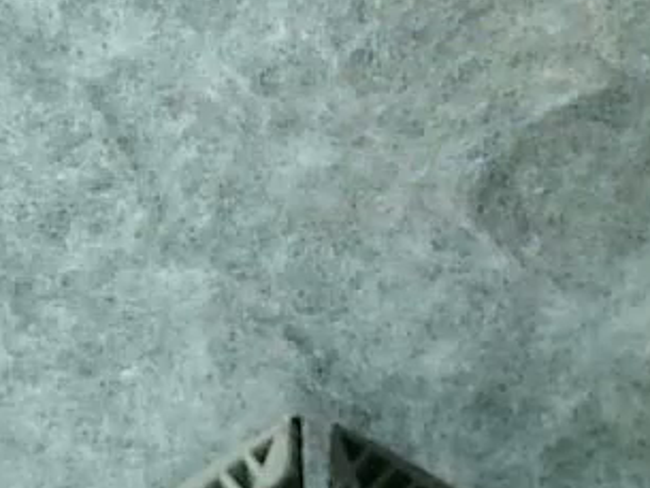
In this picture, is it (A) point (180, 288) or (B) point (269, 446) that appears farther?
(A) point (180, 288)

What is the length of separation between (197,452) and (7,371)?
3.2 centimetres

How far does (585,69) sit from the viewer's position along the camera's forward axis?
0.156 metres

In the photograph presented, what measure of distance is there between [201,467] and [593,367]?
0.200 ft

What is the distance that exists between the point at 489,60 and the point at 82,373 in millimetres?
81

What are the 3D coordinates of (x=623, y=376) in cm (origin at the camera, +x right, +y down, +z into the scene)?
(4.5, 2.0, 14.1)

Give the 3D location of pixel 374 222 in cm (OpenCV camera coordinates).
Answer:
(0.8, -0.3, 15.2)

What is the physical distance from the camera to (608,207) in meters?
0.149

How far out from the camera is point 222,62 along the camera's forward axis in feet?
0.534

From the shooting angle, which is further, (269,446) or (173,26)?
(173,26)

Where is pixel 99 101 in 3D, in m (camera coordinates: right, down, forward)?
(-0.036, -0.023, 0.163)

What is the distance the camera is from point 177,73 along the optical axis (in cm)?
16.3

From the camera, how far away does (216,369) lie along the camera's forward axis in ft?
0.484

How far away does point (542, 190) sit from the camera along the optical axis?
0.151m

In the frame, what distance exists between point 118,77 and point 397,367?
0.066 meters

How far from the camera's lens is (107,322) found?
5.97 inches

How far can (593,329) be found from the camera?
5.65 inches

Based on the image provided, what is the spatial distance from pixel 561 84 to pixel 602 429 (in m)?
0.056

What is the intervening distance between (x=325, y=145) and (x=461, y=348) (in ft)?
0.129

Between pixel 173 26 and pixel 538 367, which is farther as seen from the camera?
pixel 173 26

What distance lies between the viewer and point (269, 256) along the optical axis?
152 mm
